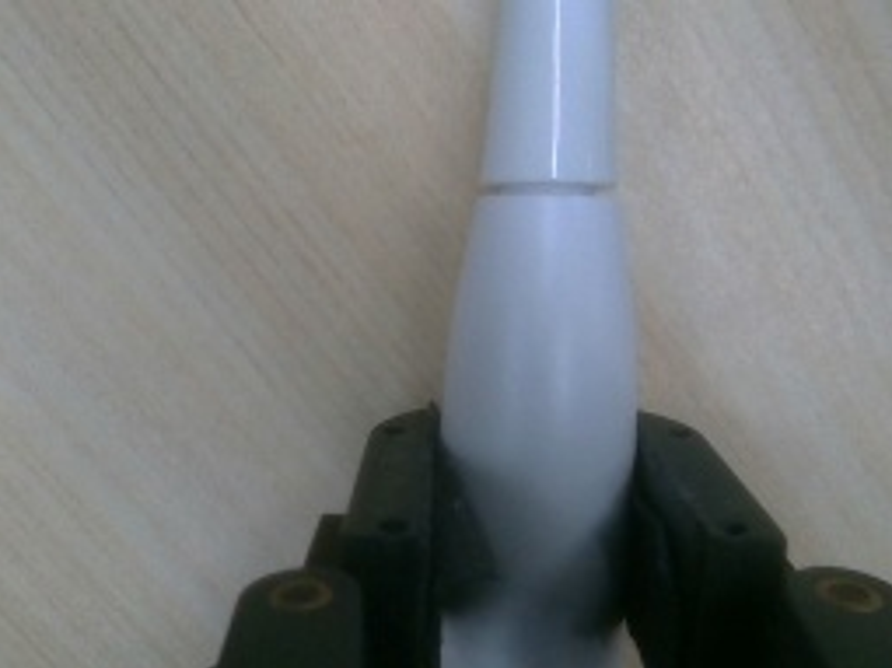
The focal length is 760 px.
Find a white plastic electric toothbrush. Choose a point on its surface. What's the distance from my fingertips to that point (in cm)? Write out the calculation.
Where the fingertips would meet: pixel (516, 477), depth: about 11.2 cm
White plastic electric toothbrush: pixel (543, 379), depth: about 8.1 cm
Forward = object depth - fingertip depth = 8.1 - 11.2 = -3.1 cm
Right of the fingertips: about 0.0 cm
Down from the fingertips: about -1.3 cm
Distance = sqrt(forward^2 + right^2 + down^2) = sqrt((-3.1)^2 + 0.0^2 + (-1.3)^2) = 3.4 cm
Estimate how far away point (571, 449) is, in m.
0.08
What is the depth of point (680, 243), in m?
0.10
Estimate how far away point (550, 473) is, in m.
0.08
